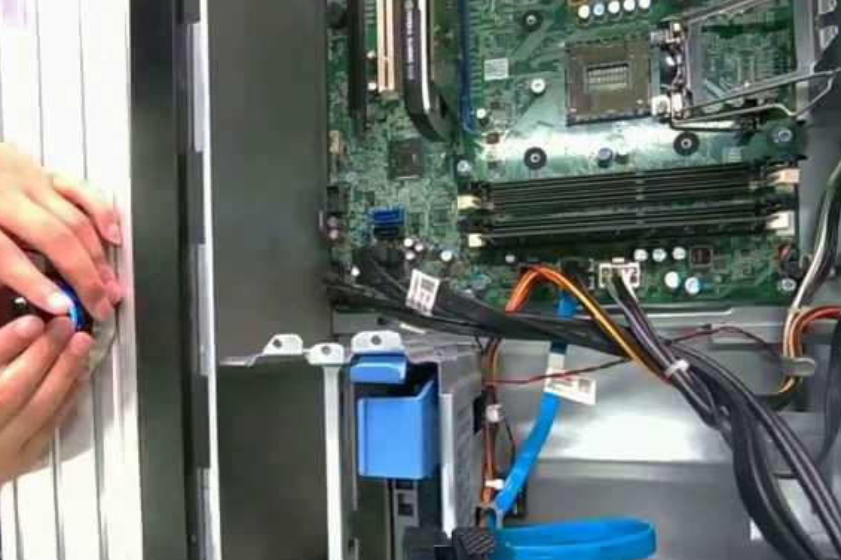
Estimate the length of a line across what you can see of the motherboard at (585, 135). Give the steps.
True span ≈ 24.6 cm
Endpoints: (329, 135), (803, 135)
Span in the image = 803 − 329 = 474 px
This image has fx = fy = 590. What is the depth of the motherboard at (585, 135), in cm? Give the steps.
Depth = focal length × true span ÷ span in the image = 590 × 24.6 ÷ 474 = 30.6 cm
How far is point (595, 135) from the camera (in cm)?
30.9
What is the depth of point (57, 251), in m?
0.38
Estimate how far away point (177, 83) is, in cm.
19.8
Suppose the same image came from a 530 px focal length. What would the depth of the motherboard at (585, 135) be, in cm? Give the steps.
Depth = focal length × true span ÷ span in the image = 530 × 24.6 ÷ 474 = 27.5 cm
